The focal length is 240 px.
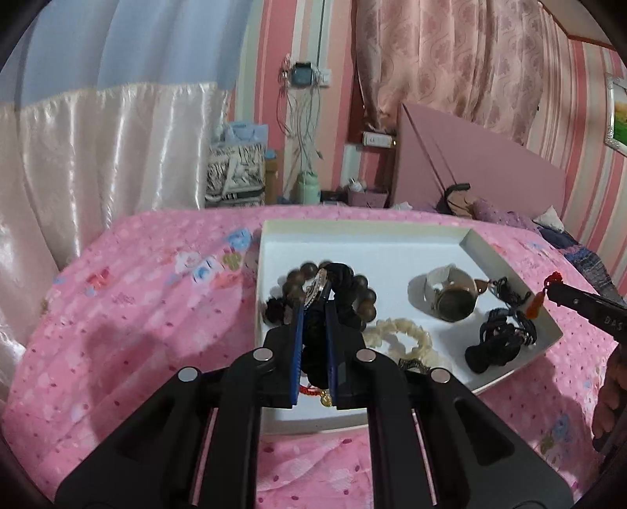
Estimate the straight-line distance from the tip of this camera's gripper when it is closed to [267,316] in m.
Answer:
0.082

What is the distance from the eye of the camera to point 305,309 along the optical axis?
11.6cm

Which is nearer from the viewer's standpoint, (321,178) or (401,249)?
(401,249)

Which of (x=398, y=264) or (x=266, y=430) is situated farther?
(x=398, y=264)

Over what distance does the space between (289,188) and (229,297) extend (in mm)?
1028

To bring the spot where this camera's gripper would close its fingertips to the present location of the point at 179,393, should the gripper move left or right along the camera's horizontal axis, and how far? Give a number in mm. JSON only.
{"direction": "left", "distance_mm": 39}

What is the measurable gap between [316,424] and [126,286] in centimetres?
22.8

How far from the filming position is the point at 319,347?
101 mm

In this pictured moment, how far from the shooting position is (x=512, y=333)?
0.149 meters

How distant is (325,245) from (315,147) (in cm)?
90.7

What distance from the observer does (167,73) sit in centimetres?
33.3

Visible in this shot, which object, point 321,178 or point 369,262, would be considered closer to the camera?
point 369,262

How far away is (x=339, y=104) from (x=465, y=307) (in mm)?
1062

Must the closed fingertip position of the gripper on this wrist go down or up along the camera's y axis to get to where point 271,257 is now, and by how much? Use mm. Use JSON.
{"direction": "up", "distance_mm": 27}

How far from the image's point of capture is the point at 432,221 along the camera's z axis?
396 mm

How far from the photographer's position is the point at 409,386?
0.218 feet

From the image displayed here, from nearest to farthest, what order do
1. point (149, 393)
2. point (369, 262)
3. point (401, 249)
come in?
point (149, 393) < point (369, 262) < point (401, 249)

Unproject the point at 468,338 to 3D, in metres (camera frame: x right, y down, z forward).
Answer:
(0.160, 0.090, 0.200)

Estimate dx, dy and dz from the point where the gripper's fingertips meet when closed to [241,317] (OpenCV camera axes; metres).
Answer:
(-0.063, 0.024, 0.070)

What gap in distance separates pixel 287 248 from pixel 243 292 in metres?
0.090

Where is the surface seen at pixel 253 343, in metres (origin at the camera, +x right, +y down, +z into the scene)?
(-0.048, 0.075, 0.182)

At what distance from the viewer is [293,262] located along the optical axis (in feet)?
0.911

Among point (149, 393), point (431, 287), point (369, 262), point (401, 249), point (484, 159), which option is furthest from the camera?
point (484, 159)

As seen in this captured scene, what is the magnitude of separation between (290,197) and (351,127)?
1.535 ft

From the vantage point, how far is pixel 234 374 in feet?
0.211

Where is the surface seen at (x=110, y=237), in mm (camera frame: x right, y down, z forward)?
(-307, -21, 272)

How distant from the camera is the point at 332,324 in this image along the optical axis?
97 millimetres
